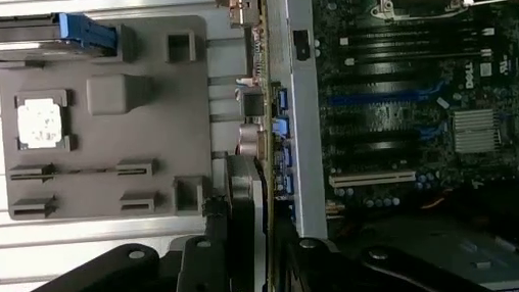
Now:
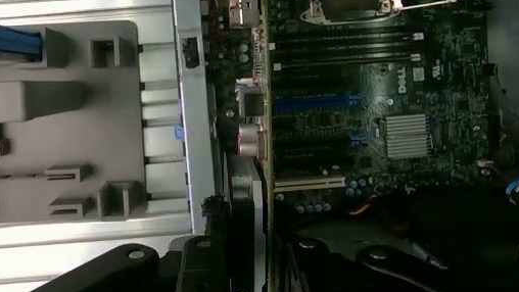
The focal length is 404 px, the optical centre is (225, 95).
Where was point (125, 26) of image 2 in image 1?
[195, 21]
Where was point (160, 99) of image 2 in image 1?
[227, 94]
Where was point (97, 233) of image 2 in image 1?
[166, 228]
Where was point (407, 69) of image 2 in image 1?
[474, 65]
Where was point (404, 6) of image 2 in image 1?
[474, 2]
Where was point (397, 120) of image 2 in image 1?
[465, 115]
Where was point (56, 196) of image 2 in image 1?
[124, 191]
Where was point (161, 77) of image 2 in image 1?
[230, 72]
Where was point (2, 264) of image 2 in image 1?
[67, 260]
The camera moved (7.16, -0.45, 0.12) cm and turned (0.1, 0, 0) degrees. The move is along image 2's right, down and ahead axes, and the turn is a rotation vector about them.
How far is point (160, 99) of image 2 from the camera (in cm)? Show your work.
Same point in image 1: (227, 94)
Lens distortion: small
With the camera's turn undone = (227, 94) rotated by (-0.1, 0, 0) degrees = (227, 95)
Parallax in x = 227 - 160 = 67 px
Pixels from centre = 227 - 225 = 2 px
Depth = (focal length * move right - pixels from centre * move ahead) / parallax = (404 * 7.16 - 2 * 0.12) / 67 = (2892.64 - 0.24) / 67 = 2892.4 / 67 = 43.2 cm
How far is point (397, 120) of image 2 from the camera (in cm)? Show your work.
Same point in image 1: (465, 115)
Lens distortion: small
With the camera's turn undone = (465, 115) rotated by (-0.1, 0, 0) degrees = (465, 116)
Parallax in x = 465 - 397 = 68 px
Pixels from centre = 465 - 225 = 240 px
Depth = (focal length * move right - pixels from centre * move ahead) / parallax = (404 * 7.16 - 240 * 0.12) / 68 = (2892.64 - 28.8) / 68 = 2863.84 / 68 = 42.1 cm
